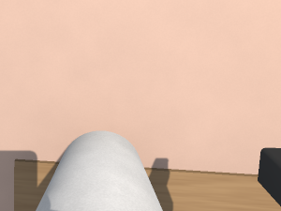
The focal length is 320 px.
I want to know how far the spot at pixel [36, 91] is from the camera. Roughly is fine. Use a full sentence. Relative to the camera, the spot at pixel [36, 91] sits at a depth of 18 cm.
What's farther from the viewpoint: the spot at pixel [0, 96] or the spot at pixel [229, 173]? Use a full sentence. In terms of distance to the camera, between the spot at pixel [0, 96] and the spot at pixel [229, 173] the larger belongs to the spot at pixel [229, 173].
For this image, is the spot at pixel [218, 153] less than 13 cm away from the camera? no
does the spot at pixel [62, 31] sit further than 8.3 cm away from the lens yes
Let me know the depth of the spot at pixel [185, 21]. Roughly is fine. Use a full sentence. The camera sees the spot at pixel [185, 21] at a depth of 18 cm.
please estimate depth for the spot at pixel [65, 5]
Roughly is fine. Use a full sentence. Along the camera's viewing axis, the spot at pixel [65, 5] is 17 cm out.
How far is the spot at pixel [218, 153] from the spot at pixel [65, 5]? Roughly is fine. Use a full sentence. The direct distance between the spot at pixel [218, 153] and the spot at pixel [65, 5] works out to 12 cm.
